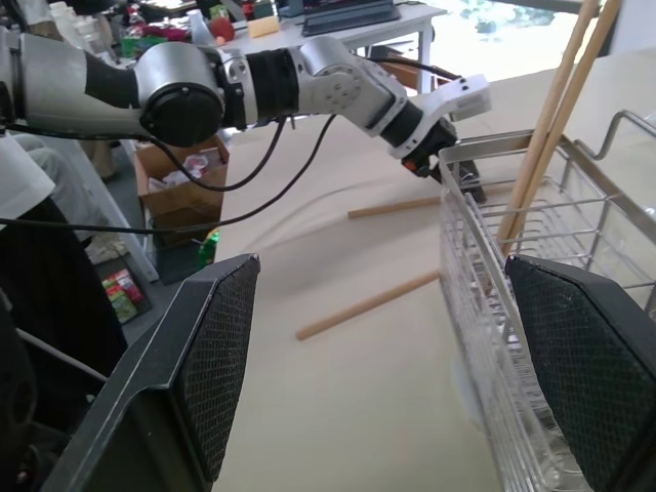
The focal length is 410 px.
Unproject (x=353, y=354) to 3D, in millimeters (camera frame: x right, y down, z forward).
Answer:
(26, 91, 342)

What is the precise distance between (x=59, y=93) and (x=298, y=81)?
18.7 centimetres

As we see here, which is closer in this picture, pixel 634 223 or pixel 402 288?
pixel 634 223

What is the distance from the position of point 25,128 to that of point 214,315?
33.1 cm

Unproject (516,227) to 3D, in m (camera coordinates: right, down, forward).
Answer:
(0.135, -0.014, 0.280)

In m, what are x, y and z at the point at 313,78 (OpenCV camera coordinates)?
(-0.008, -0.150, 0.359)

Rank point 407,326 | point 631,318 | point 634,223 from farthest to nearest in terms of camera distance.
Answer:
point 407,326 → point 634,223 → point 631,318

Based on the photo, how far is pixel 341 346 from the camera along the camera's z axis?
0.350 meters

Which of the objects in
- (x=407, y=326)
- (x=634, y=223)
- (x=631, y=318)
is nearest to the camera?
(x=631, y=318)

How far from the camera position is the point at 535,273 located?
0.293 feet

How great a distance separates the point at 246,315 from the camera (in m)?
0.090

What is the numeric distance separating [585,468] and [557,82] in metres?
0.260

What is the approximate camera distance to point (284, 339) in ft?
1.200

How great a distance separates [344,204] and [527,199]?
0.264 m

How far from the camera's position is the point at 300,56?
0.361 meters

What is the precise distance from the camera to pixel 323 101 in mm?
378

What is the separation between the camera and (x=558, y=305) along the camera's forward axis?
0.079 metres

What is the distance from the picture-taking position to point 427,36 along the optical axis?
1.328 metres

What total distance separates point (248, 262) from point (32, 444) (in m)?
0.313

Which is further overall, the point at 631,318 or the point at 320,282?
the point at 320,282

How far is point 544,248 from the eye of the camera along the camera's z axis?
0.305m

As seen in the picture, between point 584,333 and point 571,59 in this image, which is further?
point 571,59

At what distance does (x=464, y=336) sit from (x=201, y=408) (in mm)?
282
